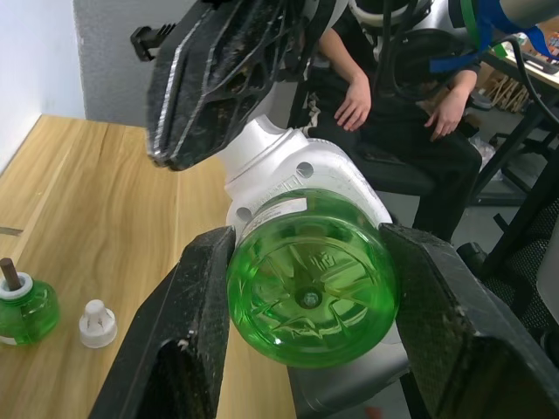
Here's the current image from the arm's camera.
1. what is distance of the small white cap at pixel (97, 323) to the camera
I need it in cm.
The depth is 26 cm.
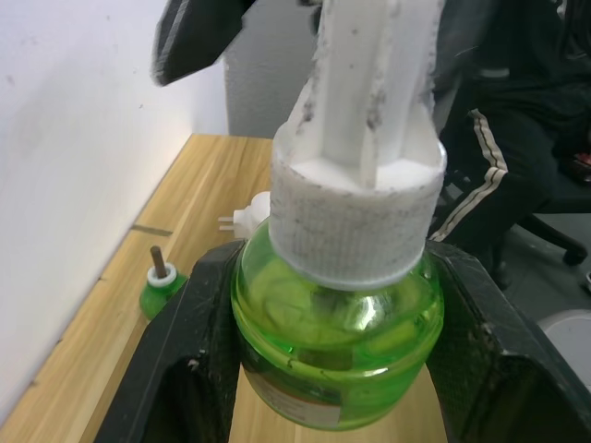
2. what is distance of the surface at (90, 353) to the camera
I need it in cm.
The depth is 29 cm.
